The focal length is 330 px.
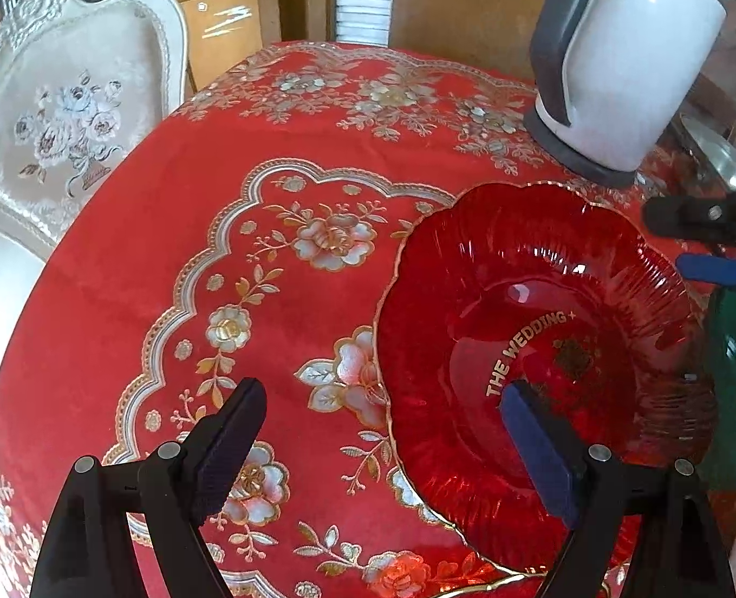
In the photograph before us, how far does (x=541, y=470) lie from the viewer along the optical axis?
0.240ft

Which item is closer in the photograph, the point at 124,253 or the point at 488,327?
the point at 488,327

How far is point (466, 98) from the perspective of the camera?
0.298 metres

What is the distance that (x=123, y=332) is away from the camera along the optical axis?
16.6cm

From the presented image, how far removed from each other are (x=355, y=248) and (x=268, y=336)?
0.072 metres

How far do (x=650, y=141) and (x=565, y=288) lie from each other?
0.206m

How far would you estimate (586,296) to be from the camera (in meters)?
0.177

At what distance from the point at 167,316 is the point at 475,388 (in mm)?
177

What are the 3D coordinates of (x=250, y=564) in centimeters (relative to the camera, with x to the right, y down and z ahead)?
(-5.7, 12.5, 11.4)

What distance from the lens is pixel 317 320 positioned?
0.573 feet

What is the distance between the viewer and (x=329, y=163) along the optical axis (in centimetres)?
23.4

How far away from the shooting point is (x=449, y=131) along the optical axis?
0.858 ft

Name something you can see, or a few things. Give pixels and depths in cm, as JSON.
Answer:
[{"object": "red plate", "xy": [529, 335], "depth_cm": 17.1}]

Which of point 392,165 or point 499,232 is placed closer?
point 499,232

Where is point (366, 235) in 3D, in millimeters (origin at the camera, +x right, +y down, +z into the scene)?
(-1, -39, 202)

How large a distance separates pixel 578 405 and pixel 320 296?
157 mm

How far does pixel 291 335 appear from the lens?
170 mm

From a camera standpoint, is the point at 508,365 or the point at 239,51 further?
the point at 239,51
